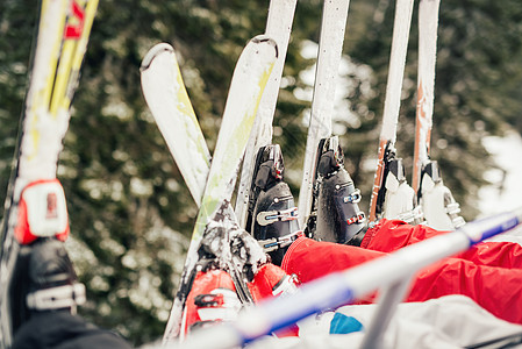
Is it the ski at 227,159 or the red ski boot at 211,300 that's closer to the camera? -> the red ski boot
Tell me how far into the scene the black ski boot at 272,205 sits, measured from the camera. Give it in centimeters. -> around 217.9 cm
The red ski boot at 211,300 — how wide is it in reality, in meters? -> around 0.137 m
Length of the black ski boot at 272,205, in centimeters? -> around 37.3 cm
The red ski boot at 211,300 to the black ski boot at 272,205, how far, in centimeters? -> around 48.7 cm
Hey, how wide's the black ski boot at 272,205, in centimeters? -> around 14.2 cm
